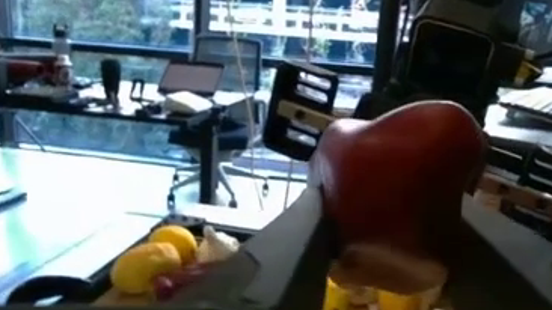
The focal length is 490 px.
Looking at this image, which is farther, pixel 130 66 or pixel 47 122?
pixel 47 122

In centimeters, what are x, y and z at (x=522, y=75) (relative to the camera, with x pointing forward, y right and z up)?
(24.8, 13.4, 4.3)

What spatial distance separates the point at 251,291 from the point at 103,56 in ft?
12.38

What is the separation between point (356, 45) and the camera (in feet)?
10.48

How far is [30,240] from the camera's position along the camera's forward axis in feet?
8.64

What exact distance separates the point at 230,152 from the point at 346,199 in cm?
265.4

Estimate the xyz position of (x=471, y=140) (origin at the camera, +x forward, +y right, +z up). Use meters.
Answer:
(0.088, 0.037, 0.003)

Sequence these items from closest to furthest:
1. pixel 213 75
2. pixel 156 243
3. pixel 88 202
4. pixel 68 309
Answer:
pixel 68 309
pixel 156 243
pixel 213 75
pixel 88 202

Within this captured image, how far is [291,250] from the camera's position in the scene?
0.08 meters

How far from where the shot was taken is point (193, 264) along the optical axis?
2.099ft

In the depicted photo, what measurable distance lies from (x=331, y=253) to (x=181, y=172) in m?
3.50

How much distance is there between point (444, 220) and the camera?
0.292ft

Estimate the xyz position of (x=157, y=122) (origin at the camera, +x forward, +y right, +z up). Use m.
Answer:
(1.968, -0.448, 0.129)

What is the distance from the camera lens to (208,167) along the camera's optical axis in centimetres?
241.9

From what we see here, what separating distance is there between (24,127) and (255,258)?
13.815ft

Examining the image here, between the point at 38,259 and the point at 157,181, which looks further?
the point at 157,181

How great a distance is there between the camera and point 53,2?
3.57m

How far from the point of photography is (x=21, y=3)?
361.8 centimetres

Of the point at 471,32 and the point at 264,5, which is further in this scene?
the point at 264,5

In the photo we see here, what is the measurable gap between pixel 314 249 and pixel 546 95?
117.8 cm

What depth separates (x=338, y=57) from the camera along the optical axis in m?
3.24

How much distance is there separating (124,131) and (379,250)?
12.367 ft

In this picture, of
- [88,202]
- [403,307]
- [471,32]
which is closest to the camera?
[471,32]
